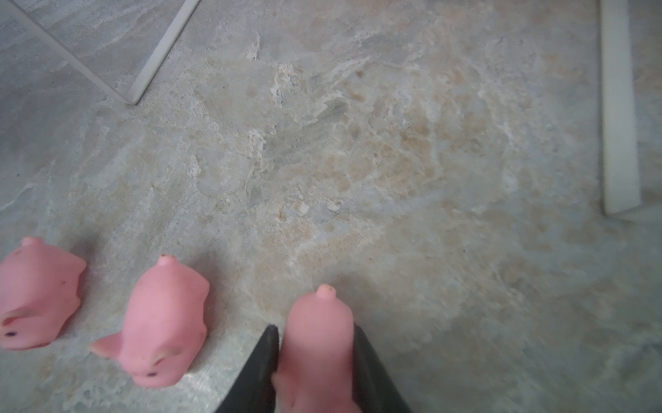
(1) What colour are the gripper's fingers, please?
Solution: Black
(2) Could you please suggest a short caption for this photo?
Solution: Gripper reaching for a toy pig
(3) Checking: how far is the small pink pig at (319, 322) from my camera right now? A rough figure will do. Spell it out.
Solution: Eight centimetres
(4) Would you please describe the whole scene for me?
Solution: Three small pink pig-shaped toys sit on a mottled grey and tan stone-like surface, with one of them between the dark fingers of a gripper at the bottom. Pale, straight strips are visible near the top left and along the right side.
